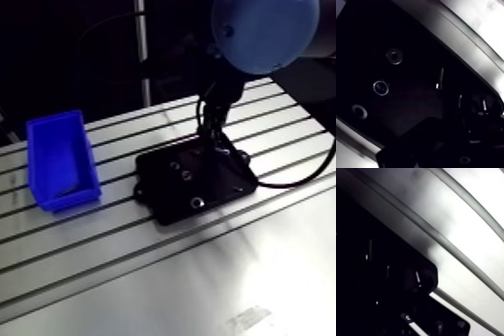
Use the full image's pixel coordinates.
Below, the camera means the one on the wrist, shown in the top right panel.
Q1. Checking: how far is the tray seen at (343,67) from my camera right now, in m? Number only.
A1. 0.182

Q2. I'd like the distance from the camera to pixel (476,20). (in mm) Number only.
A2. 153

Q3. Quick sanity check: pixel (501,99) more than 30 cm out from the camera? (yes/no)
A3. No

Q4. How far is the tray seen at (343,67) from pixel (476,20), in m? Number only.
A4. 0.152

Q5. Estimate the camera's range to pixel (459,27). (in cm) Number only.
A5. 16.2

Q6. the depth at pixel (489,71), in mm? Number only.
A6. 174

